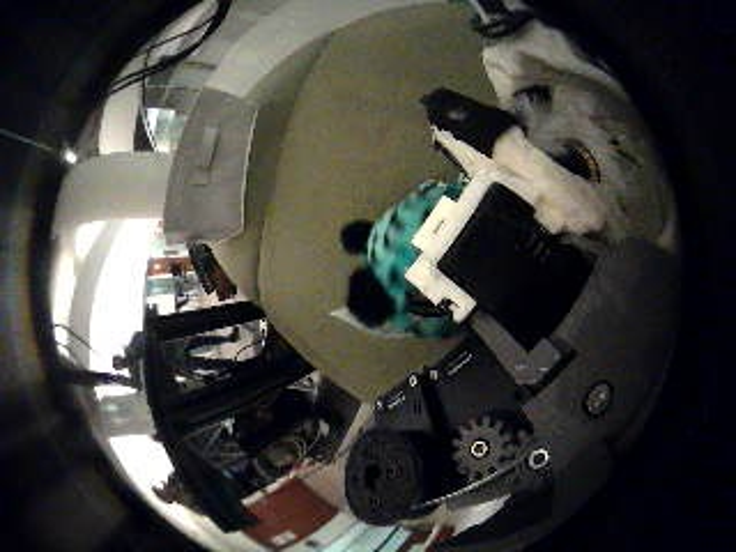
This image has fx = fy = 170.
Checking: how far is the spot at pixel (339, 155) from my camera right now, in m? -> 0.164 m, roughly.
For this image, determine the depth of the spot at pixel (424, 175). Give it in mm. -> Roughly 121 mm.
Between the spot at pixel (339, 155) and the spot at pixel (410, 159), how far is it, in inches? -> Approximately 3.3 in.
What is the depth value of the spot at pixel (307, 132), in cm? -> 19.1 cm.
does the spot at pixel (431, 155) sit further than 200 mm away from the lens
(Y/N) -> N
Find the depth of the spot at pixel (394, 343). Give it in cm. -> Roughly 15.2 cm.
